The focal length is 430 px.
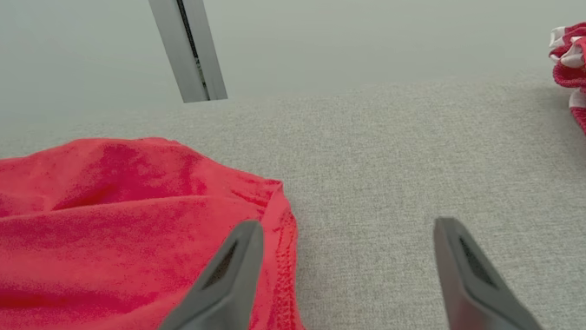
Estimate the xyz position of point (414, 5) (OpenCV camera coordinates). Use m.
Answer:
(0.186, -0.244, 0.662)

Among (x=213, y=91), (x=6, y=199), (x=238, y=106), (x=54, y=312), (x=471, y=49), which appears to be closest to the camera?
(x=54, y=312)

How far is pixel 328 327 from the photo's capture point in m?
0.180

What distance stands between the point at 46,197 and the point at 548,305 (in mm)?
242

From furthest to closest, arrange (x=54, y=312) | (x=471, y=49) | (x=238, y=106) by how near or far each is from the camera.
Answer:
(x=471, y=49)
(x=238, y=106)
(x=54, y=312)

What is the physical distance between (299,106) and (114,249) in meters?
0.217

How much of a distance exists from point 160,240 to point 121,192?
1.72 inches

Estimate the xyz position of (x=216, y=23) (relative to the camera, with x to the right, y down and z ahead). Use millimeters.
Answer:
(-118, -218, 693)

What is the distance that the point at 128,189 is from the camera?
0.232 metres

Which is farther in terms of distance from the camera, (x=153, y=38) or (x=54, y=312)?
(x=153, y=38)

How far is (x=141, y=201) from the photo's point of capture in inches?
8.34

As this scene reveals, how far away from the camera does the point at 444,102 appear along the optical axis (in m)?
0.348

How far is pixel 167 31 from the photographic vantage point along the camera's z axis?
0.703 metres

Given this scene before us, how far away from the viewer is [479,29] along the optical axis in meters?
0.675

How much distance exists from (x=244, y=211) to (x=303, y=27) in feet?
1.731

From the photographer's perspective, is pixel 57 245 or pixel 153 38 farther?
pixel 153 38

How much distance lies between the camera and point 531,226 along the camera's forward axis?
0.696 ft

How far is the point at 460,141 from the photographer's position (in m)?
0.291

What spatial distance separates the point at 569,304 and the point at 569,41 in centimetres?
21.6

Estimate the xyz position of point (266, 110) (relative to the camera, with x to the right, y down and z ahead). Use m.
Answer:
(-0.023, -0.047, 0.383)

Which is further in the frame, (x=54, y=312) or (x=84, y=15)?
(x=84, y=15)

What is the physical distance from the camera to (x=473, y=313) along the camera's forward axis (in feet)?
0.247

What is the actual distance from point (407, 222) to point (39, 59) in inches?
28.37
